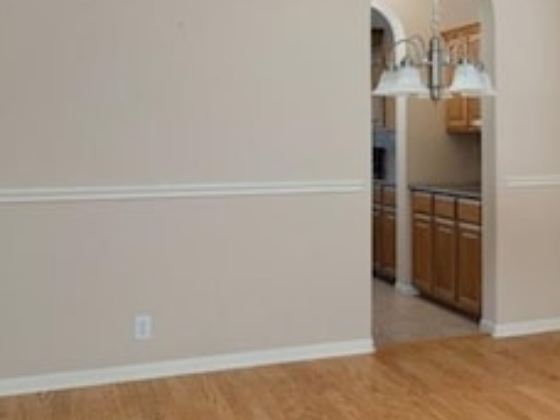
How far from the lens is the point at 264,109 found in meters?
4.99

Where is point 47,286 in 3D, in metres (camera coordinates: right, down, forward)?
(-1.15, 0.37, 4.79)

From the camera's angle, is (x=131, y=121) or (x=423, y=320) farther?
(x=423, y=320)

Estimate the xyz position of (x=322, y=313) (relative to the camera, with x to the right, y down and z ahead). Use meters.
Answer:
(0.28, 0.60, 5.15)

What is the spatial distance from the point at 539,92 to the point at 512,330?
5.18 ft

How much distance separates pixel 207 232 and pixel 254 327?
61 cm

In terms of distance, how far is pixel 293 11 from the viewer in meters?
4.97

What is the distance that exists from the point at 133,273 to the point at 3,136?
965mm

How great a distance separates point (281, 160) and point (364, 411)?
1.59 meters

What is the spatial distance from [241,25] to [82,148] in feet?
3.54

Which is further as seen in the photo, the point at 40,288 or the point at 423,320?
the point at 423,320

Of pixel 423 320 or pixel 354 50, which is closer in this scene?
pixel 354 50

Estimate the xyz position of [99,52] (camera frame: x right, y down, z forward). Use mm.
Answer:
(-922, -845, 4739)

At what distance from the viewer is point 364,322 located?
5213 mm

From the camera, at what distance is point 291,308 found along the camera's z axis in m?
5.10

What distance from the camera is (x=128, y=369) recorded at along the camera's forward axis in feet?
16.1

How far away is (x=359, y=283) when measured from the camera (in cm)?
520

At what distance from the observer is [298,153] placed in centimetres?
506

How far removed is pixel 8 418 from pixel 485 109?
3148 mm

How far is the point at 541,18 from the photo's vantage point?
5.32m

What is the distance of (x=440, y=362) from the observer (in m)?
4.89
